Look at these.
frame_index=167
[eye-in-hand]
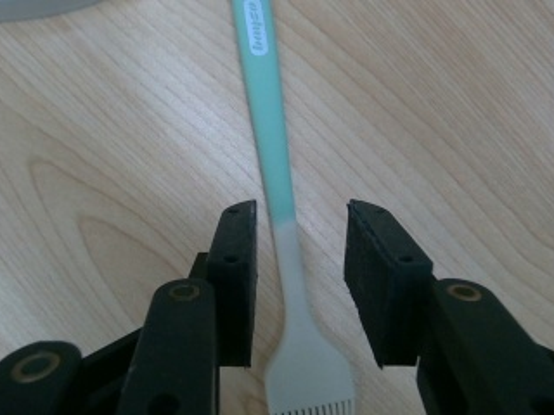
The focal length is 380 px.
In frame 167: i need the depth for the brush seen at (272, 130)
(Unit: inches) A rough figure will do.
6 inches
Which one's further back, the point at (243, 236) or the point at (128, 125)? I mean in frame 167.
the point at (128, 125)
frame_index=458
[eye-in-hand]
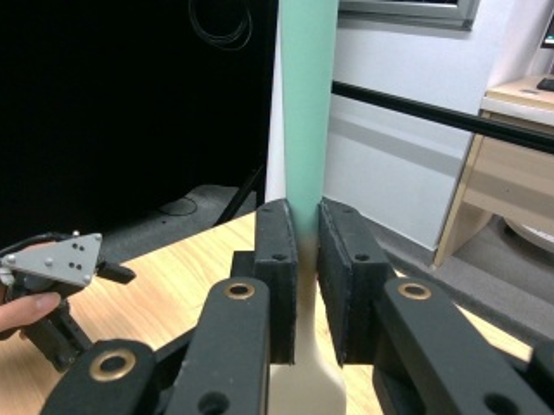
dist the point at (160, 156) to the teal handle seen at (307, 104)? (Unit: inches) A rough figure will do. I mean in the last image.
66 inches
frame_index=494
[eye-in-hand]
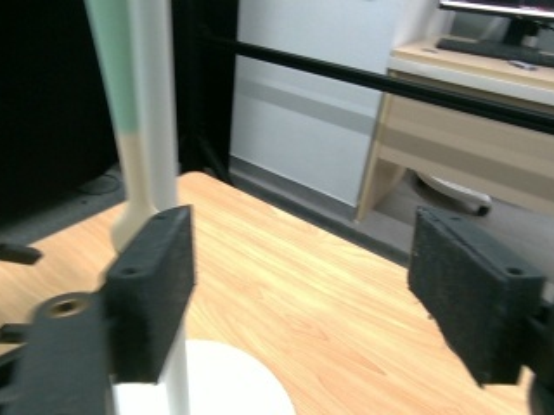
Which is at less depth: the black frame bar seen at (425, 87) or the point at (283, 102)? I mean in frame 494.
the black frame bar seen at (425, 87)
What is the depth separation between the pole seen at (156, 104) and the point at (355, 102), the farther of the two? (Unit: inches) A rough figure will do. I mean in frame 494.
53 inches
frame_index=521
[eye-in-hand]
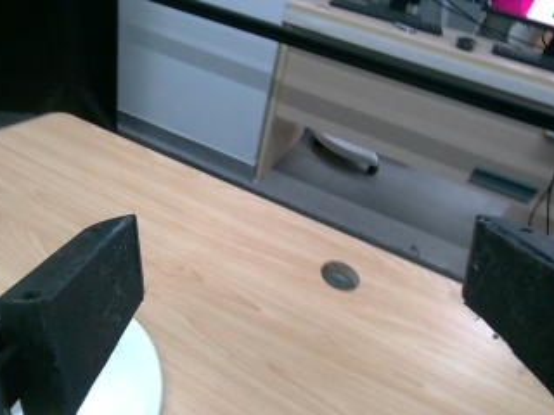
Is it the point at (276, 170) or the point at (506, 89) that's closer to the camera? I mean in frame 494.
the point at (506, 89)
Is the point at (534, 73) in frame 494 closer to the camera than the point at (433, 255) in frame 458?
yes
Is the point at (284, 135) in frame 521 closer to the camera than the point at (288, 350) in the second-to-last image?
no
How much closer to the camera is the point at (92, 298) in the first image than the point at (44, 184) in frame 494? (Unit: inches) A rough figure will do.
54 inches
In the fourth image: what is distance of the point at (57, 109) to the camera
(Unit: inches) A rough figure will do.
58 inches
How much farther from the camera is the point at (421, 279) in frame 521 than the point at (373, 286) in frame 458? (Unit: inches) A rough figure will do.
17 inches
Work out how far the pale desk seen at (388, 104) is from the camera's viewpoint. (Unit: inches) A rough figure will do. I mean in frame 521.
52 inches
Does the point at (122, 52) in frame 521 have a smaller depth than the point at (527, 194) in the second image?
no
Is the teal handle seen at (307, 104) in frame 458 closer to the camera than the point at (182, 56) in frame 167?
yes
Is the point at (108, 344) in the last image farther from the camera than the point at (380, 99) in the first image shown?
no
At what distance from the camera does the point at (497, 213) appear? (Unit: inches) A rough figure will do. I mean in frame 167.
6 inches
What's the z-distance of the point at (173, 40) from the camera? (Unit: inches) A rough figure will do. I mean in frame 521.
60 inches
